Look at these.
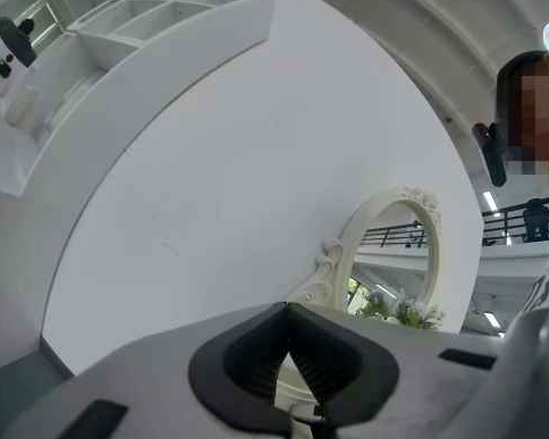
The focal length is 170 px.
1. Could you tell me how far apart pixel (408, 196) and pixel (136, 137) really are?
1048 mm.
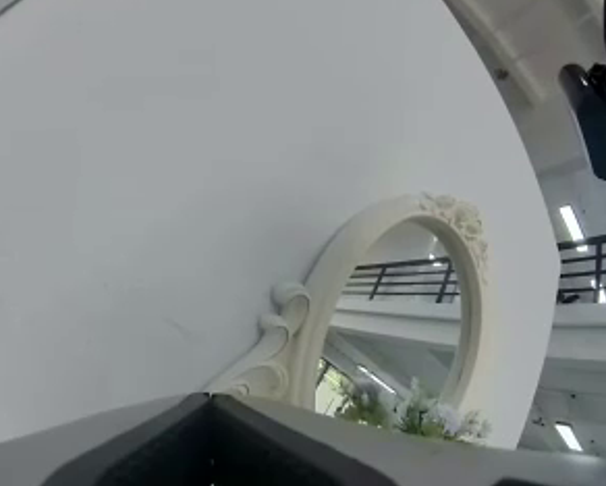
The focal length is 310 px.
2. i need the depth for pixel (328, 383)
610 mm.
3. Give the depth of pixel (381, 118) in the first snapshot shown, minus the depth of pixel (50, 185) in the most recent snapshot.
291 mm.
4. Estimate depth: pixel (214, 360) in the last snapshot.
477 mm.
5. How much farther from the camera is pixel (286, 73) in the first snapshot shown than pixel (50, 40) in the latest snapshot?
236 mm.
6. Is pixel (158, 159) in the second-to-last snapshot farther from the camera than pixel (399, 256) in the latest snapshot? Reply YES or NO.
NO.
